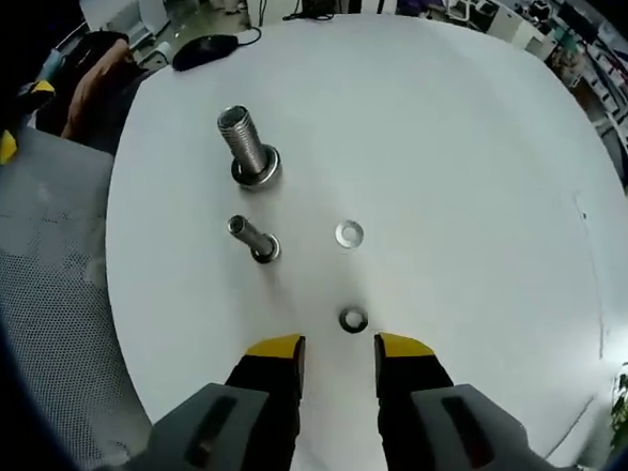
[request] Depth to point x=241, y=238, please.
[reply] Approximately 10.1 centimetres.
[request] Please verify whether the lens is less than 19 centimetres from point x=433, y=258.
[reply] Yes.
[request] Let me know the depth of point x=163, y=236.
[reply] Approximately 16.3 centimetres.
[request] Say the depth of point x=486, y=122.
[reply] Approximately 17.8 centimetres.
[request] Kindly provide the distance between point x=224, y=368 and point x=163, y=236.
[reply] Approximately 11.8 centimetres.
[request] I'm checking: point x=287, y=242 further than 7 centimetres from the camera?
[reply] Yes.
